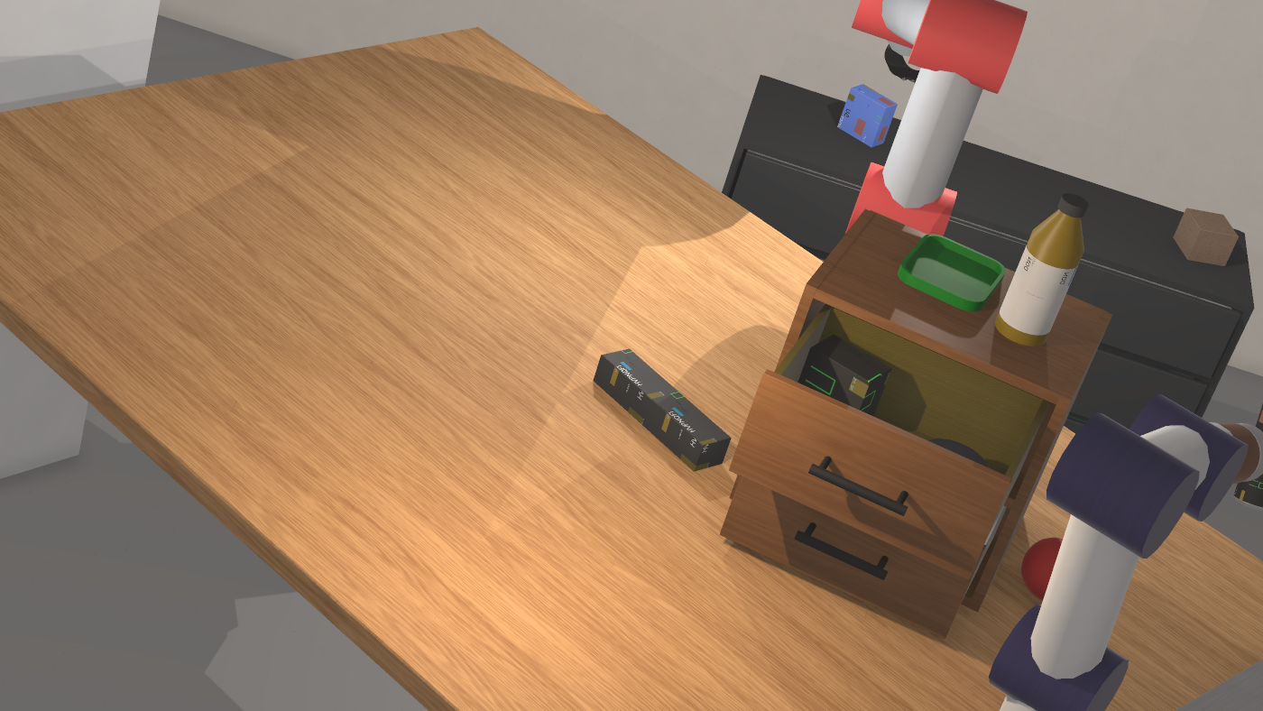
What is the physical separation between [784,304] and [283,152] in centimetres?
69.9

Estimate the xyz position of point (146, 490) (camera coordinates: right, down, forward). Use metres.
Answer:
(-0.810, 0.225, 3.922)

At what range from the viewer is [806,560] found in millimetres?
2599

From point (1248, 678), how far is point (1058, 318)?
1.523 feet

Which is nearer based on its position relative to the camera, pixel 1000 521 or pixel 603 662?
pixel 603 662

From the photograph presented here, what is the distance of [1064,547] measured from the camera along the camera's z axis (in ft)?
7.126

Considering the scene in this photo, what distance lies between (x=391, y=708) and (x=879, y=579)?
1.271 metres

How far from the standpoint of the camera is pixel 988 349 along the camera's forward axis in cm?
255.8

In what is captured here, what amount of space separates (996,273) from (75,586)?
5.482ft

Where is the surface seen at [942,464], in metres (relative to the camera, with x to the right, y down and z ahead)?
(0.315, 0.110, 2.382)

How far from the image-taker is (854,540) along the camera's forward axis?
2.566 meters

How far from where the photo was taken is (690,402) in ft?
9.178

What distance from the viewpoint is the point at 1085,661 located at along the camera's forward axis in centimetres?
224.3

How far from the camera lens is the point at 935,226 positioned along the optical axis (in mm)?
3019

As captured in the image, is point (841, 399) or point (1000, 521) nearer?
point (841, 399)

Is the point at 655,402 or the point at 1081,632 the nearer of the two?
the point at 1081,632

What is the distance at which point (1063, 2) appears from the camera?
5.038m

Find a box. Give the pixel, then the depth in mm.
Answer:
(661, 410), 2770 mm
